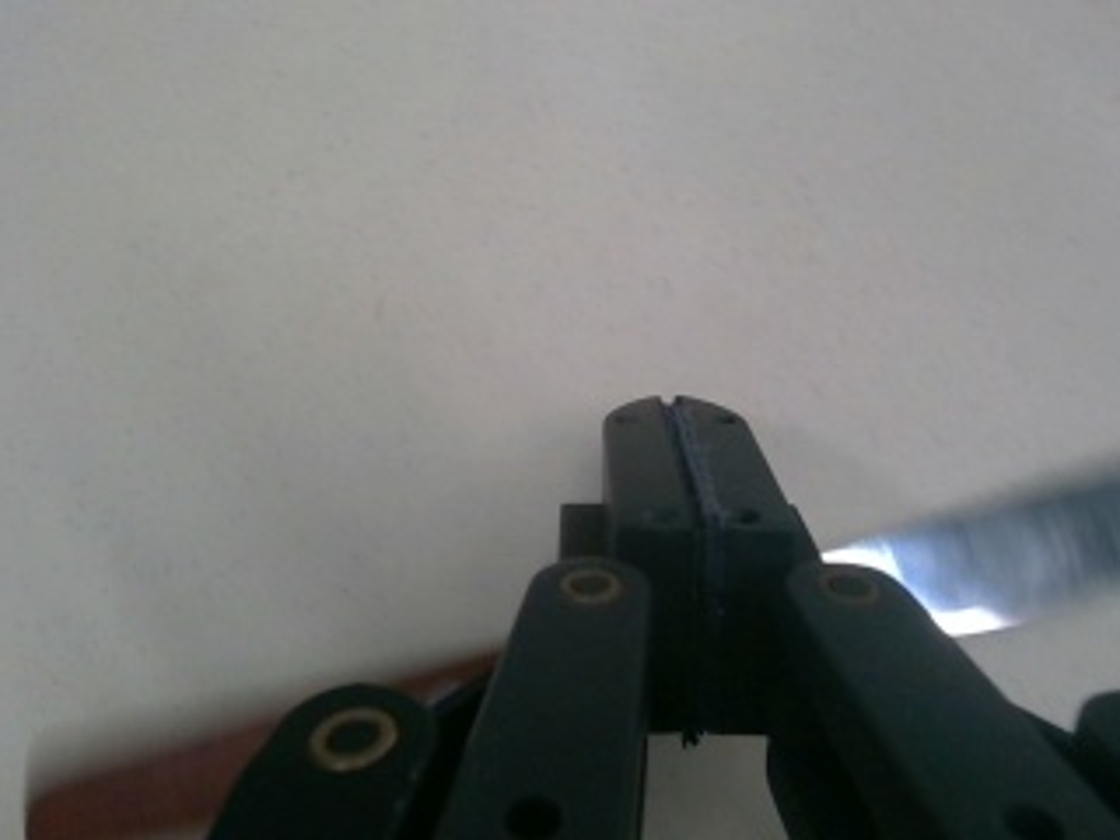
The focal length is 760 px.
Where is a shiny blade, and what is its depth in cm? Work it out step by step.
Position in the image: (1083, 516)
Edges: (1082, 481), (1109, 586)
Size in pixels = √((1109 − 1082)² + (586 − 481)²) = 108 px
Physical size ≈ 1.5 cm
Distance = focal length × physical size ÷ size in pixels = 760 × 1.5 ÷ 108 = 10.6 cm
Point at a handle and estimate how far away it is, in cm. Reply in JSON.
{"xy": [173, 789], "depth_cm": 10.6}
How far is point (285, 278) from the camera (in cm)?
13.4
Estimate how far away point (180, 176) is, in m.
0.143
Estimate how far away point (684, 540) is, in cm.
7.5
